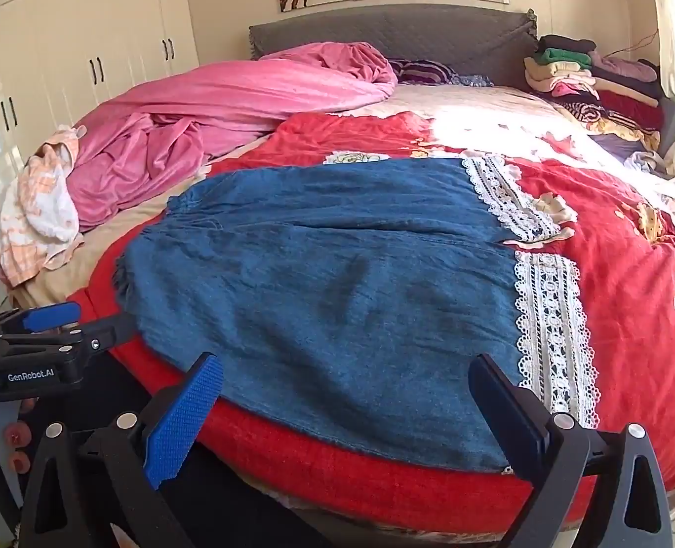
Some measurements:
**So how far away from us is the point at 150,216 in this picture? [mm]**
Somewhere near 482 mm.

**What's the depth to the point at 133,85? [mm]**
I'd say 1653 mm.

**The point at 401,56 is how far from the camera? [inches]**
64.7 in from the camera.

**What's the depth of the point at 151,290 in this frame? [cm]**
The depth is 24.2 cm.

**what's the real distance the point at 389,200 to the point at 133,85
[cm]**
It's about 257.4 cm.

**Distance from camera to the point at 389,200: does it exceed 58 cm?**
No

